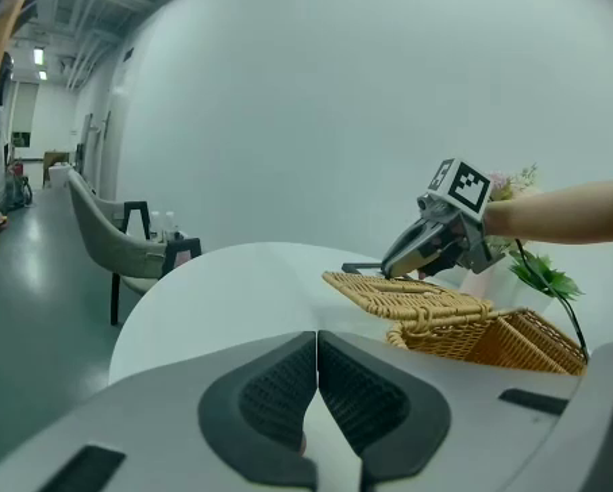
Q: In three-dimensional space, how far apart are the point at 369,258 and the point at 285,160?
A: Just about 43.1cm.
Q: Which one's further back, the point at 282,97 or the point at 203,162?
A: The point at 203,162 is the more distant one.
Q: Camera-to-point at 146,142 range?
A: Somewhere near 109.1cm.
